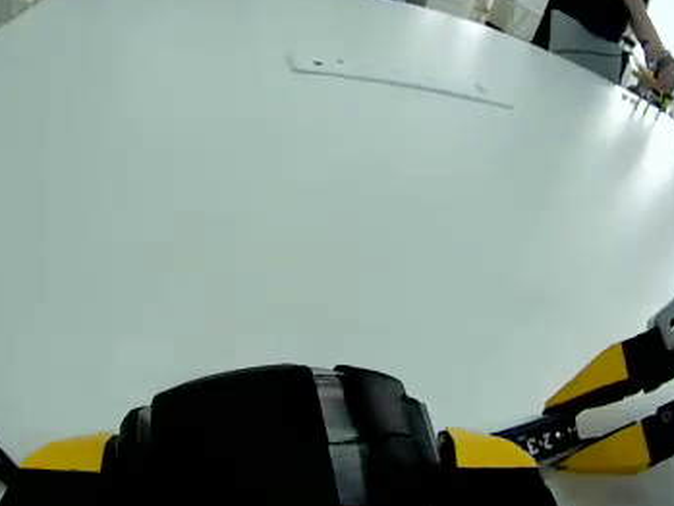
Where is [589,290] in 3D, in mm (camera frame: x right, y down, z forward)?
(194, 29, 267)

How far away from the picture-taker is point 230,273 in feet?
0.67

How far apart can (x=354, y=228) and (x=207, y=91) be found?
7.92 inches

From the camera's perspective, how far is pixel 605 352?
0.17m

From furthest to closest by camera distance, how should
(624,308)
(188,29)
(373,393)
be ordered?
(188,29)
(624,308)
(373,393)

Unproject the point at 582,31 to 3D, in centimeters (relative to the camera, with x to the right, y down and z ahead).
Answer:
(84.7, -72.4, 104.0)

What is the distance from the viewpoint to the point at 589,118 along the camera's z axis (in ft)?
2.01

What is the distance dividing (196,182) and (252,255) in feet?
0.23

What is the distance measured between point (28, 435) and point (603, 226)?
0.46 meters

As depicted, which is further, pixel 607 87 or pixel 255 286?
pixel 607 87

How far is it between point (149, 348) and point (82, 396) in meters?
0.04

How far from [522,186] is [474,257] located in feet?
0.44

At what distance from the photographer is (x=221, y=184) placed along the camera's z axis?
9.87 inches

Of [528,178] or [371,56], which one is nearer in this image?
[528,178]

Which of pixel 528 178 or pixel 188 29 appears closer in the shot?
pixel 528 178

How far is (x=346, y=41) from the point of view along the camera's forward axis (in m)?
0.52

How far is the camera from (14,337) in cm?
14.5

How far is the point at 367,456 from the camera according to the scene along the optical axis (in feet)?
0.24

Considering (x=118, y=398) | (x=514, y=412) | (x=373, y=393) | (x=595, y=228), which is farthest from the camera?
(x=595, y=228)

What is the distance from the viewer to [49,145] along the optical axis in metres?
0.24

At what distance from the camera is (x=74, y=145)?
0.811 feet

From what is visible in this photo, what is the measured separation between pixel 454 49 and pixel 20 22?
0.76 metres

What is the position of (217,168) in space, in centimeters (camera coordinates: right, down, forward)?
(-7.9, -5.6, 26.0)
